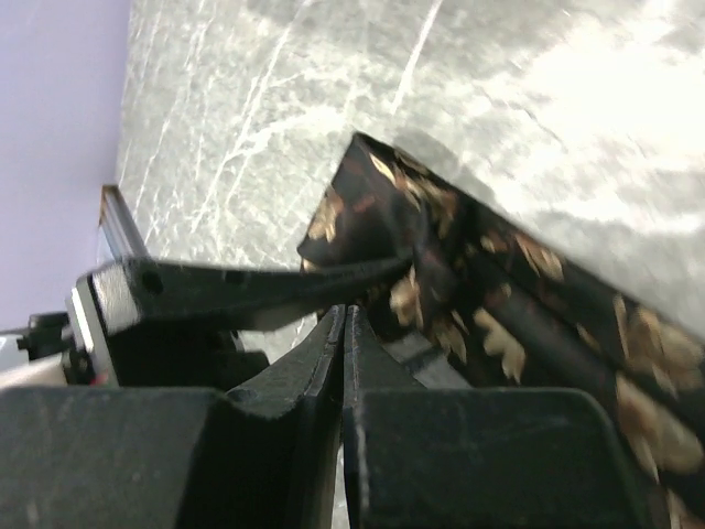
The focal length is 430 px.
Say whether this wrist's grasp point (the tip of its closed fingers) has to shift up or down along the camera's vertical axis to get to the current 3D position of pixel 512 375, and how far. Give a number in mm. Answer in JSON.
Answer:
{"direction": "down", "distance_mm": 28}

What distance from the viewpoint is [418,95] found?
0.21m

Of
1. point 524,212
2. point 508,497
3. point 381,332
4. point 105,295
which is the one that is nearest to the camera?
point 508,497

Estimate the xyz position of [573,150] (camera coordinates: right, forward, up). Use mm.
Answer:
(78, 158, 41)

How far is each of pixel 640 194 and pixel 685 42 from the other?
4.7 cm

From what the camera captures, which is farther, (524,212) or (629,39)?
(524,212)

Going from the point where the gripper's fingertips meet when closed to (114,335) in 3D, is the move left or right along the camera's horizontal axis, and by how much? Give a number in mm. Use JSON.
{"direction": "left", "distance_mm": 67}

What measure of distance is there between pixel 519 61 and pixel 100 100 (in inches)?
25.57

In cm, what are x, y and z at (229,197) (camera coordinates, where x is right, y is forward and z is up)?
(-11.3, 37.2, 5.5)

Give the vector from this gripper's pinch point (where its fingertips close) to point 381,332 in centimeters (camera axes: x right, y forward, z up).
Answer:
(1.5, 5.0, -1.4)

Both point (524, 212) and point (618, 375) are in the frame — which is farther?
point (524, 212)

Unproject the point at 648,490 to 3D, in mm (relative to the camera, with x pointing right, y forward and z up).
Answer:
(96, 142, -76)

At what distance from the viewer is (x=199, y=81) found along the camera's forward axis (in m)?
0.40

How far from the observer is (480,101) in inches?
7.29

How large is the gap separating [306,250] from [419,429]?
0.18 meters

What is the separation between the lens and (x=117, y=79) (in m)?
0.61

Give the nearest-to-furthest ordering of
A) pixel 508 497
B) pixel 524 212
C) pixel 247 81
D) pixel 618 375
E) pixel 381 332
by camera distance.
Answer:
1. pixel 508 497
2. pixel 618 375
3. pixel 524 212
4. pixel 381 332
5. pixel 247 81

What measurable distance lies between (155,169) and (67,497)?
1.803 feet

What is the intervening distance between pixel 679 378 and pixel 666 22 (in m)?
0.11

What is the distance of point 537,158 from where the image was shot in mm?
169

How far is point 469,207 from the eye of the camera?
0.617 feet

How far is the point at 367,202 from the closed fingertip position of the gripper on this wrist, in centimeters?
6.3

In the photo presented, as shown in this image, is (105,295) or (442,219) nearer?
(105,295)

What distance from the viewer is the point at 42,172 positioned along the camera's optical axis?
64.6 cm

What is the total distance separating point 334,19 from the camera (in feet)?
0.83

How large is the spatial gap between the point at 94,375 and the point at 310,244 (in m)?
0.11

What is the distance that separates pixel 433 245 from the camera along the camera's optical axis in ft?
0.58
